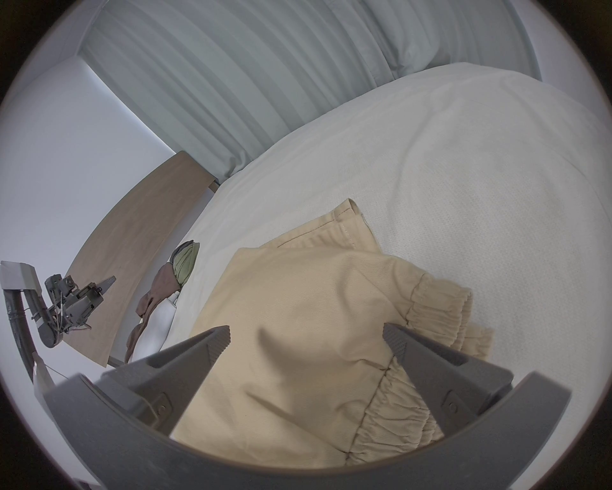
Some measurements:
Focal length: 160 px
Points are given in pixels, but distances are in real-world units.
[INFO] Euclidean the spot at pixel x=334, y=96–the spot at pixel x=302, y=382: 121 cm
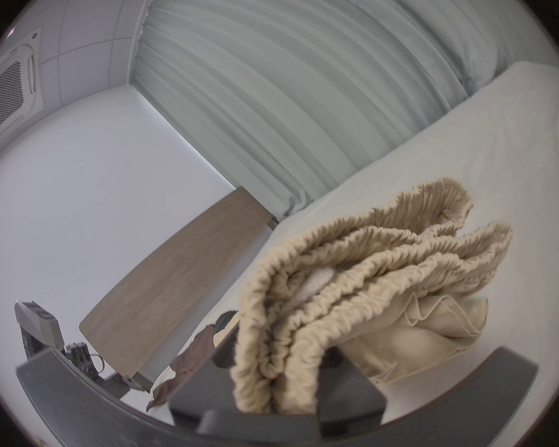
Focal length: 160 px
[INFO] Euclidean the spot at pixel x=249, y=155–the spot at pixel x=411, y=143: 101 cm
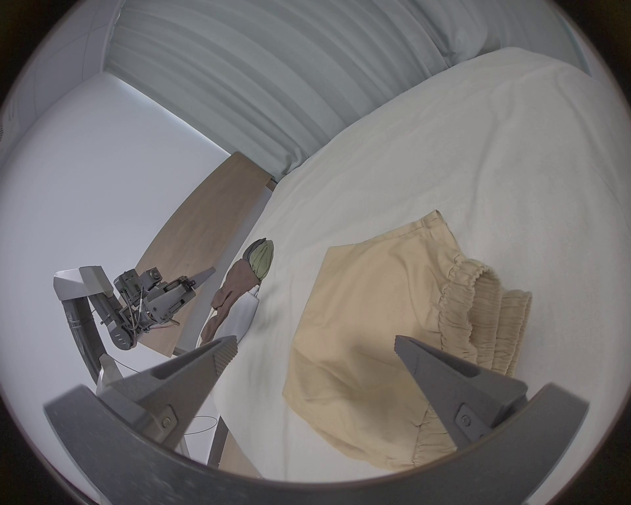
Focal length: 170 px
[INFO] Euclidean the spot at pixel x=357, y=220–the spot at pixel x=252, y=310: 37 cm
